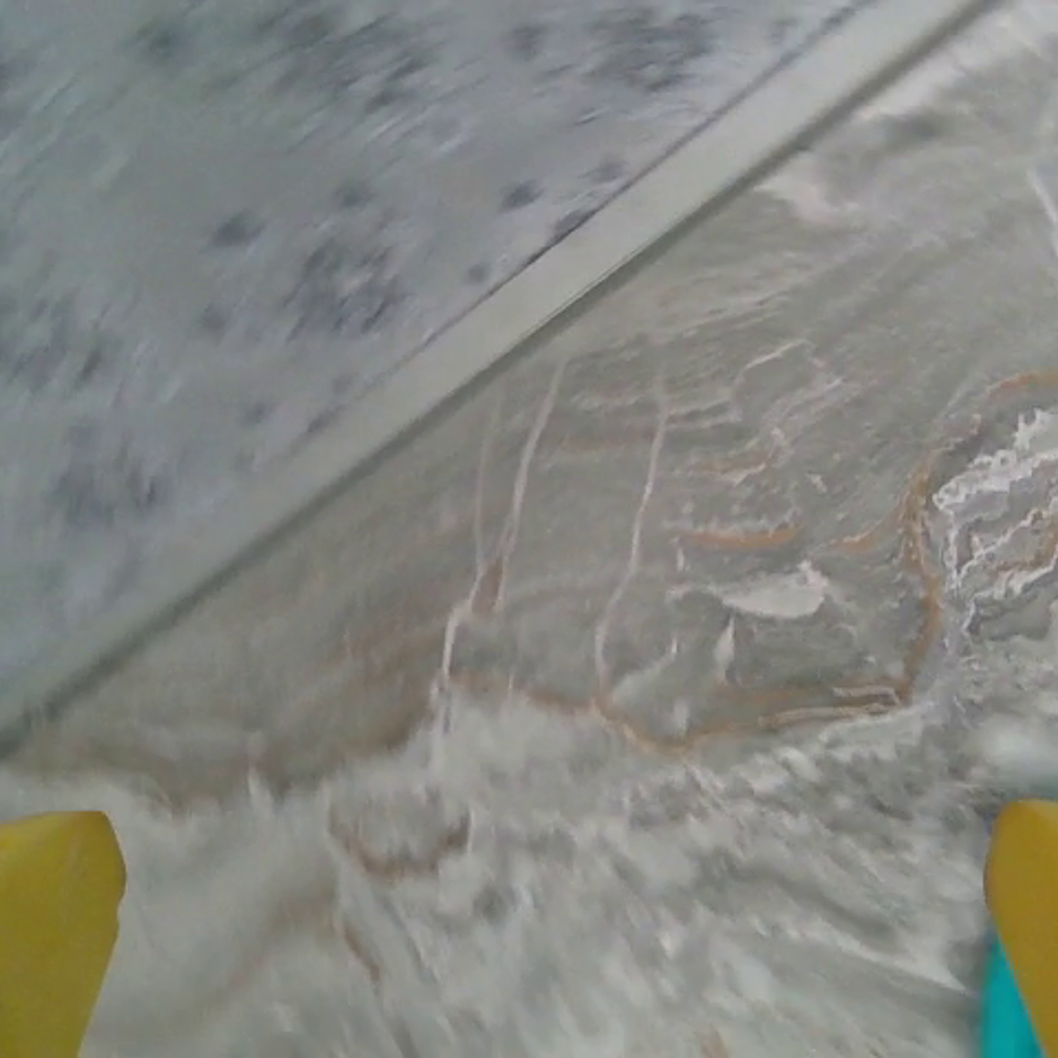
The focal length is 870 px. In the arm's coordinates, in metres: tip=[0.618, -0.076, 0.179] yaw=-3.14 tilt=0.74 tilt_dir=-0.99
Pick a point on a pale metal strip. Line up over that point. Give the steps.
Pale metal strip: at (547, 287)
Spot straight below the gripper: (805, 741)
Gap right in the picture ≈ -0.072 m
Gap up in the picture ≈ 0.137 m
Picture right, in the arm's axes = (cos(yaw), sin(yaw)) = (cos(-3.14), sin(-3.14)) = (-1.000, -0.002)
Picture up, in the arm's axes = (-sin(yaw), cos(yaw)) = (0.002, -1.000)
Move = gap right × picture right + gap up × picture up = -0.072 × (-1.000, -0.002) + 0.137 × (0.002, -1.000) = (0.072, -0.137) m
Target = tip + move = (0.618, -0.076) + (0.072, -0.137) = (0.690, -0.213) m
Distance to move = √(0.072² + (-0.137)²) = 0.155 m
Lined up to begin with (within 0.02 m)? 0.155 ≥ 0.02, so no
